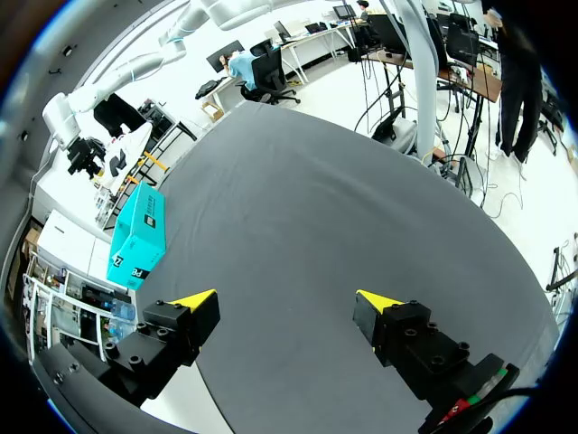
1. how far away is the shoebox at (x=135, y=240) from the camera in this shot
Estimated at 47.8 centimetres.
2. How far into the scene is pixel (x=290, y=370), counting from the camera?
Depth: 25.2 centimetres.
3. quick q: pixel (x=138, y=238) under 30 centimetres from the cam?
no
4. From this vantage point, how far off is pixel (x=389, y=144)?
89.1 centimetres or so.
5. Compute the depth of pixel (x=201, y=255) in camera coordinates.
It's about 47.7 centimetres away.
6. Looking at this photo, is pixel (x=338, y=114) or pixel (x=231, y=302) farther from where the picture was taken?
That would be pixel (x=338, y=114).
